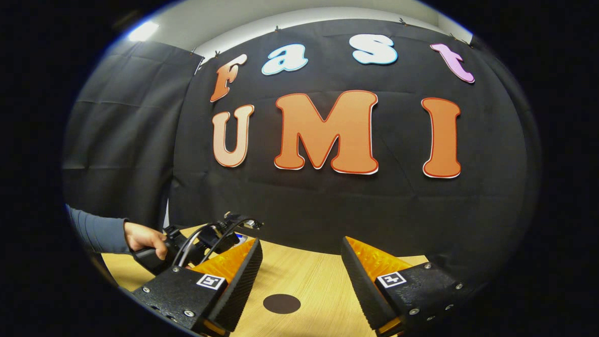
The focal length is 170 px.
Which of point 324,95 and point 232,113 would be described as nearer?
point 324,95

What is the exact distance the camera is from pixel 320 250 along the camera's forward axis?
1.853 feet

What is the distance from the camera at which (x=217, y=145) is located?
0.732 meters

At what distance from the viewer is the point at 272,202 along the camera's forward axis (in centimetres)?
61.8

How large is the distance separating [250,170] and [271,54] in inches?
25.46

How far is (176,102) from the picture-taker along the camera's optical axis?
0.736 m

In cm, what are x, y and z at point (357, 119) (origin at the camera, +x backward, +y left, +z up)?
(-45.2, -17.4, 16.7)

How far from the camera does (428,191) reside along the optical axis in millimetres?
375

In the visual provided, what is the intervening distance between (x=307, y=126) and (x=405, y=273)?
51.6cm

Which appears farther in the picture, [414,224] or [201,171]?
[201,171]

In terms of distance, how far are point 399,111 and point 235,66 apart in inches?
34.00

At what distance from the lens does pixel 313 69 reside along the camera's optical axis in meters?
0.513

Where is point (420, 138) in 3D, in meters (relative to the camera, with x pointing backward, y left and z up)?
(-0.372, -0.356, 0.103)

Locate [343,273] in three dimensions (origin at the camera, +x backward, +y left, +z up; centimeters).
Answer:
(-41.7, -14.5, -39.4)

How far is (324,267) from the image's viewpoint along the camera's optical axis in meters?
0.464

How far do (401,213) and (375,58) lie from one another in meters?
0.618

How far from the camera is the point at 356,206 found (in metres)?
0.487

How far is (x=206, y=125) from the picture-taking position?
0.772 meters

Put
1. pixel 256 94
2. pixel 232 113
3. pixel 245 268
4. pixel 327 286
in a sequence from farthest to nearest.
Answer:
1. pixel 232 113
2. pixel 256 94
3. pixel 327 286
4. pixel 245 268

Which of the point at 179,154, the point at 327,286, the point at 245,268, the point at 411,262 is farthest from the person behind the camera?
the point at 179,154

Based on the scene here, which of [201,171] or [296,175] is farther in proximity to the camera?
[201,171]

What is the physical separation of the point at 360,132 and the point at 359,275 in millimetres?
446

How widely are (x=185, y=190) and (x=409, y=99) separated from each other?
114.7 centimetres
